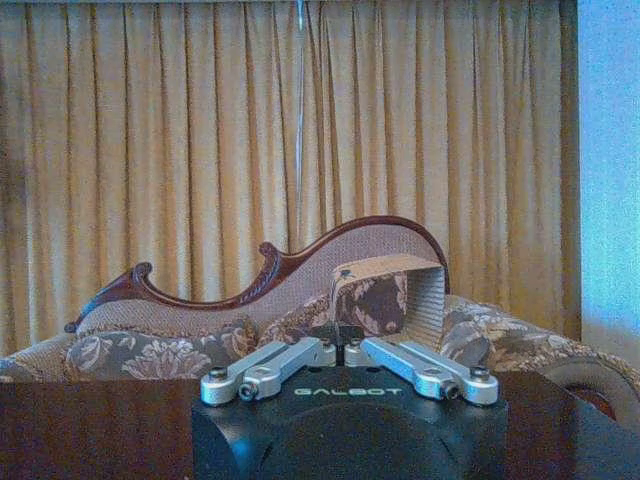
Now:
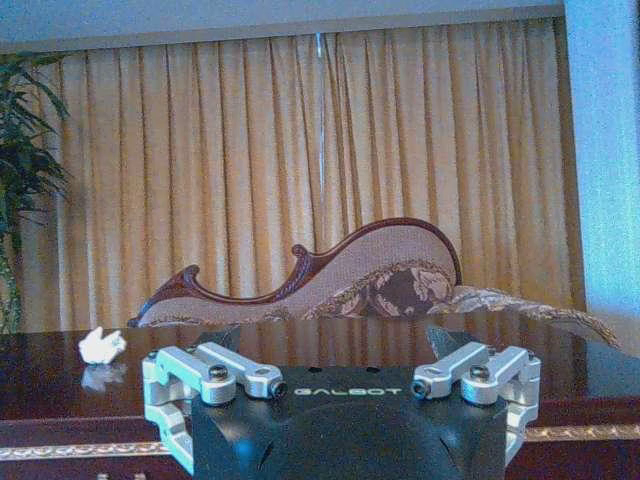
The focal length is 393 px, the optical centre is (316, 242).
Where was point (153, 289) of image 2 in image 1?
[101, 288]
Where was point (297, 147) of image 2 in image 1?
[272, 130]
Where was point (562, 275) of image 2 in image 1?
[554, 281]
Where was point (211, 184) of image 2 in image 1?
[173, 168]
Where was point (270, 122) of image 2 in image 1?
[242, 100]
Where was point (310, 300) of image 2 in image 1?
[278, 308]
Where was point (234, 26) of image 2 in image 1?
out of view
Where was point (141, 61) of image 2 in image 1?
[94, 21]
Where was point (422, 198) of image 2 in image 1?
[409, 194]
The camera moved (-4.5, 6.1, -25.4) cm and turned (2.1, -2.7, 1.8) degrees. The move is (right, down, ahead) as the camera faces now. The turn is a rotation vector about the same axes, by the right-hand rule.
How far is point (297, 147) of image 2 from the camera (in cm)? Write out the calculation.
Match in image 1: (272, 130)
Lens distortion: small
Without the rotation = (272, 130) rotated by (-2.1, 2.7, -1.8) degrees = (288, 147)
Shift in x = 288 − 297 = -9 px, too small to triangulate
Depth ≈ 251.8 cm
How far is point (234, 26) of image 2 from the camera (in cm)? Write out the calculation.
Match in image 1: out of view, so can't triangulate
Depth ≈ 234.1 cm
